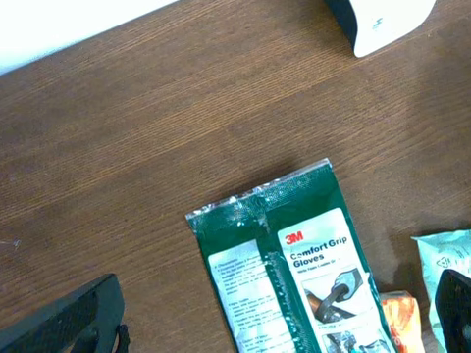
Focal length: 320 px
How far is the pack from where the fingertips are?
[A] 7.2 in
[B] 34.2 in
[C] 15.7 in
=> [A] 7.2 in
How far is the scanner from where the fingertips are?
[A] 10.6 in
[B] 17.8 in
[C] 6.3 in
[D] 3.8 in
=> [A] 10.6 in
